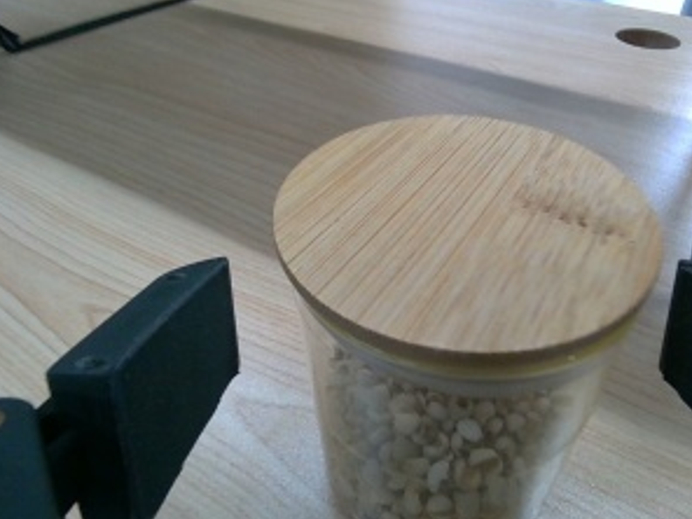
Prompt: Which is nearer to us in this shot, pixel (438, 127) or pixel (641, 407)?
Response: Pixel (438, 127).

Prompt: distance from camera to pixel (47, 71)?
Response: 36.1 cm.

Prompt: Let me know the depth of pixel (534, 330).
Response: 6.7 cm.

